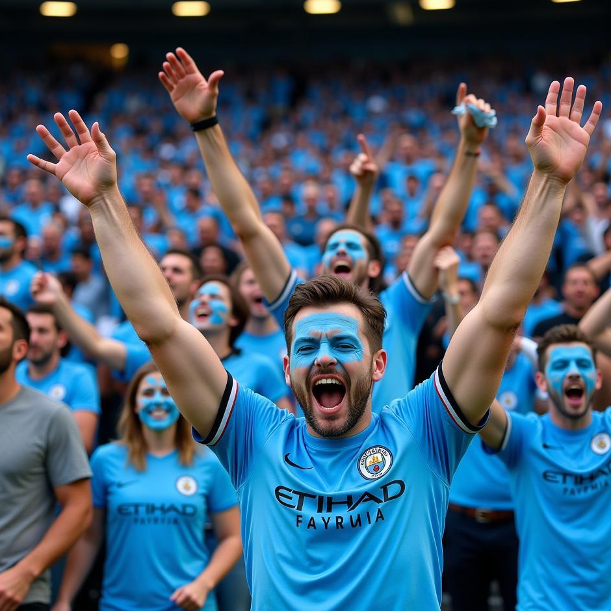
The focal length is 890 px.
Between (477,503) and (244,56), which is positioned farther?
(244,56)

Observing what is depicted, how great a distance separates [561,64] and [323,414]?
18.4 metres

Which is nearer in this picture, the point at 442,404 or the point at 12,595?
the point at 442,404

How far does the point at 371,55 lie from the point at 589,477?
66.8 ft

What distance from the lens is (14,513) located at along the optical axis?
400 centimetres

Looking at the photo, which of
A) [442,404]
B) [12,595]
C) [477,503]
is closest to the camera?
[442,404]

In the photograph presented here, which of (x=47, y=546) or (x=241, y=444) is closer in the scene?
(x=241, y=444)

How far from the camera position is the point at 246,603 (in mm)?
4712

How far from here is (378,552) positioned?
246 cm

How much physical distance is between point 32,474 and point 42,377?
1646 mm

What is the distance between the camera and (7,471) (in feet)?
13.1

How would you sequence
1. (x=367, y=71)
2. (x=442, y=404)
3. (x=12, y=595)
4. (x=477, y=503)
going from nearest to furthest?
(x=442, y=404) → (x=12, y=595) → (x=477, y=503) → (x=367, y=71)

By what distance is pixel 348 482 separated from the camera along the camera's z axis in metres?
2.56

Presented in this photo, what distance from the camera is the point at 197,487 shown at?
4439 mm

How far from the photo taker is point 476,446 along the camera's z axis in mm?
4940

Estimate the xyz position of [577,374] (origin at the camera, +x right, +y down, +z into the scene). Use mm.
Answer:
(1287, 328, 4171)

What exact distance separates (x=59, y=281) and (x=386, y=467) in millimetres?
5257

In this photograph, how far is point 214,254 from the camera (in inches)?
298

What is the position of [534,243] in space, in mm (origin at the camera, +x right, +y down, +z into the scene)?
(646, -175, 2487)

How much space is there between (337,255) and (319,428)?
6.57ft

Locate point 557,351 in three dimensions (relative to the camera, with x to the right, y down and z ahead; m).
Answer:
(1.22, 0.22, 4.27)

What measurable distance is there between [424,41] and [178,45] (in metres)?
6.46

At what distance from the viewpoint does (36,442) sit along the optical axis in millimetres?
4073
